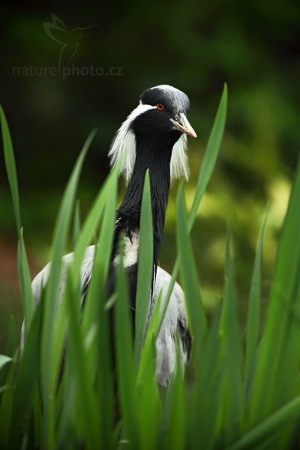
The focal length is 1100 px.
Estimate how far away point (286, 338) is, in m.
1.258
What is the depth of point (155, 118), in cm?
178.3
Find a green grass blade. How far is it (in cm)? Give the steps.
Position in the image: (53, 292)
Edges: (49, 448), (94, 130)
Span in the image = √((94 − 49)² + (448 − 130)²) = 321 px
True span ≈ 36.0 cm
Distance = focal length × true span / span in the image = 1100 × 36.0 / 321 = 123.4 cm
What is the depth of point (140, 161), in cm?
177.8
